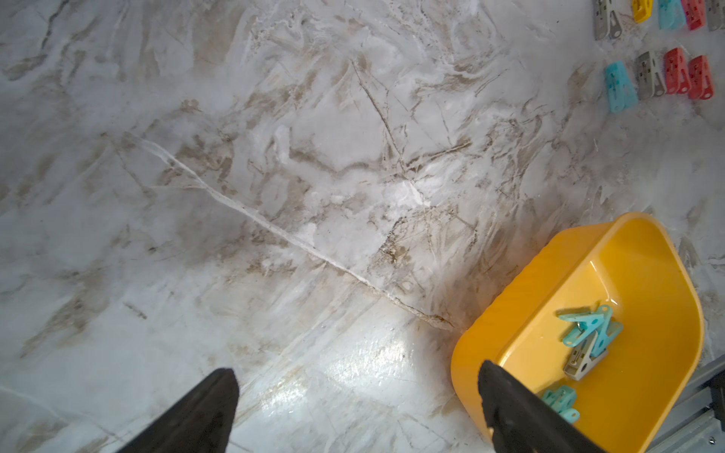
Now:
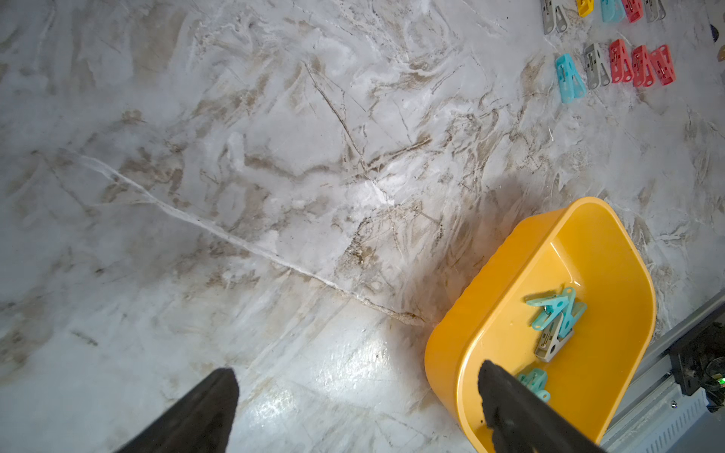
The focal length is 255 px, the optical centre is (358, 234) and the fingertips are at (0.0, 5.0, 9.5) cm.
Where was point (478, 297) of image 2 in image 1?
[509, 307]
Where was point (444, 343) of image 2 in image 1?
[471, 350]
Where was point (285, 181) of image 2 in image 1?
[326, 176]
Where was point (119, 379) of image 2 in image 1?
[163, 353]
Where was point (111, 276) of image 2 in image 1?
[162, 255]
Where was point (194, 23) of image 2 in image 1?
[251, 18]
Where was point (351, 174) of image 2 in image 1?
[389, 173]
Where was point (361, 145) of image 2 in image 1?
[402, 144]
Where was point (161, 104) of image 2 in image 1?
[216, 94]
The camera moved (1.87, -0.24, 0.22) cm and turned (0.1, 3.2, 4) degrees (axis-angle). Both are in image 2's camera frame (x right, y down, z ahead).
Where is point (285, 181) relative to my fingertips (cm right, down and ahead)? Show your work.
In image 1: (326, 176)
Lens distortion: small
With the camera's turn undone = (326, 176) rotated by (-0.1, -3.2, -4) degrees = (307, 179)
Disparity in x = 307 - 285 = 22 px
Pixels from centre = 307 - 358 = -51 px
Depth = (focal length * move right - pixels from centre * move ahead) / disparity = (255 * 1.87 - (-51) * 0.22) / 22 = (476.85 - (-11.22)) / 22 = 488.07 / 22 = 22.2 cm
Right of the camera ≈ -6.4 cm
Down from the camera ≈ -4.3 cm
From the fingertips = (right, down, depth) - fingertips = (-6.4, -4.3, 22.2) - (0.0, 5.0, 9.5) = (-6.4, -9.3, 12.7) cm
Between the fingers? no
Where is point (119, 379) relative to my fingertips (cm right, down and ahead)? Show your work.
In image 1: (163, 353)
Lens distortion: small
With the camera's turn undone = (163, 353) rotated by (-0.1, -3.2, -4) degrees = (149, 373)
Disparity in x = 149 - 119 = 30 px
Pixels from centre = 149 - 358 = -209 px
Depth = (focal length * move right - pixels from centre * move ahead) / disparity = (255 * 1.87 - (-209) * 0.22) / 30 = (476.85 - (-45.98)) / 30 = 522.83 / 30 = 17.4 cm
Right of the camera ≈ -16.4 cm
Down from the camera ≈ 9.3 cm
From the fingertips = (right, down, depth) - fingertips = (-16.4, 9.3, 17.4) - (0.0, 5.0, 9.5) = (-16.4, 4.3, 7.9) cm
Between the fingers? no
